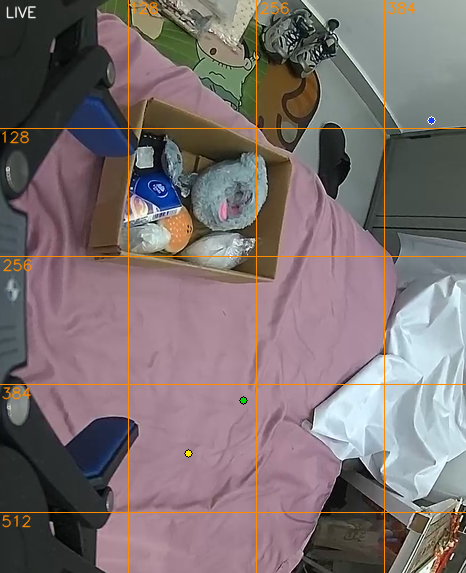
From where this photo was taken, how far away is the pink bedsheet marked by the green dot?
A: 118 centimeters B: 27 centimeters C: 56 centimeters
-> C
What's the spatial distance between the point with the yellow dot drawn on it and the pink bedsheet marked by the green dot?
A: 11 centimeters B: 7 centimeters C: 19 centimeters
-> A
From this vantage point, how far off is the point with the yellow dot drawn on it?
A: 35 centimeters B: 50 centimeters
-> B
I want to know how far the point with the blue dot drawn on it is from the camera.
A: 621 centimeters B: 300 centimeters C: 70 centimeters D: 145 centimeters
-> D
